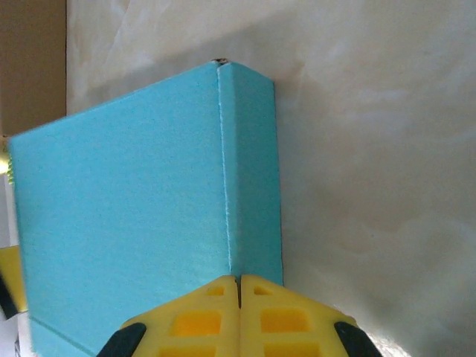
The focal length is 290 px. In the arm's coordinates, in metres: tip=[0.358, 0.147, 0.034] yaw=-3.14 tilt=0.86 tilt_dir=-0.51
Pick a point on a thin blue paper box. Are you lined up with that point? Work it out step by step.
Thin blue paper box: at (147, 191)
Spot straight below the gripper: (281, 274)
Offset right in the picture ~ -0.041 m
Offset up in the picture ~ 0.030 m
Picture right, in the arm's axes = (cos(yaw), sin(yaw)) = (cos(-3.14), sin(-3.14)) = (-1.000, -0.002)
Picture up, in the arm's axes = (-sin(yaw), cos(yaw)) = (0.002, -1.000)
Move = offset right * picture right + offset up * picture up = -0.041 * (-1.000, -0.002) + 0.030 * (0.002, -1.000) = (0.041, -0.030) m
Goal = tip + move = (0.358, 0.147) + (0.041, -0.030) = (0.399, 0.117) m
Distance to move = sqrt(0.041**2 + (-0.030)**2) = 0.051 m
Lined up (within 0.02 m)? 0.051 >= 0.02, so no
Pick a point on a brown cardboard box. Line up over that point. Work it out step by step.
Brown cardboard box: at (32, 24)
Spot straight below the gripper: (281, 274)
Offset right in the picture ~ -0.244 m
Offset up in the picture ~ 0.161 m
Picture right, in the arm's axes = (cos(yaw), sin(yaw)) = (cos(-3.14), sin(-3.14)) = (-1.000, -0.002)
Picture up, in the arm's axes = (-sin(yaw), cos(yaw)) = (0.002, -1.000)
Move = offset right * picture right + offset up * picture up = -0.244 * (-1.000, -0.002) + 0.161 * (0.002, -1.000) = (0.244, -0.161) m
Goal = tip + move = (0.358, 0.147) + (0.244, -0.161) = (0.602, -0.014) m
Distance to move = sqrt(0.244**2 + (-0.161)**2) = 0.292 m
Lined up before moving (within 0.02 m)? 0.292 >= 0.02, so no
